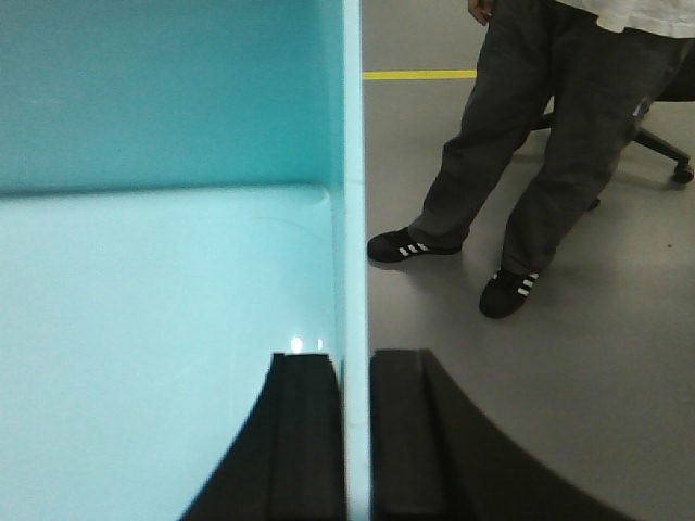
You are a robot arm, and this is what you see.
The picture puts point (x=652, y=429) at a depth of 1.25 m.
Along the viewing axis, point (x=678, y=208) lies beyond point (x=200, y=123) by 1.41 m.
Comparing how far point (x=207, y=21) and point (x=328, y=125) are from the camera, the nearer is point (x=207, y=21).
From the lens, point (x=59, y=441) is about 0.24 m away.
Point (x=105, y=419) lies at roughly 0.24 m from the camera.
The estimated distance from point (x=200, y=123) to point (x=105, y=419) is 0.15 m.
